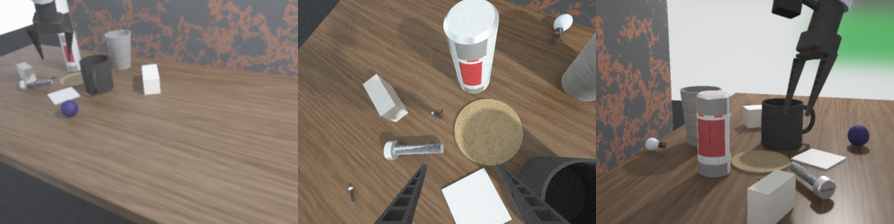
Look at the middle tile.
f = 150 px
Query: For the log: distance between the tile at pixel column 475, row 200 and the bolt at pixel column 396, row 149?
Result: Around 14.2 cm.
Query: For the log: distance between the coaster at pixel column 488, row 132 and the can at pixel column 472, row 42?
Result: Around 14.5 cm.
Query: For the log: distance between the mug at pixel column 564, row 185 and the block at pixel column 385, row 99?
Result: Around 28.4 cm.
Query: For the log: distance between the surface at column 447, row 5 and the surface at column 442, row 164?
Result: Around 32.2 cm.
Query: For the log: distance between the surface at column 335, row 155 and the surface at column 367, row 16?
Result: Around 32.3 cm.
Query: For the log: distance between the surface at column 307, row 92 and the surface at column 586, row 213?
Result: Around 53.4 cm.
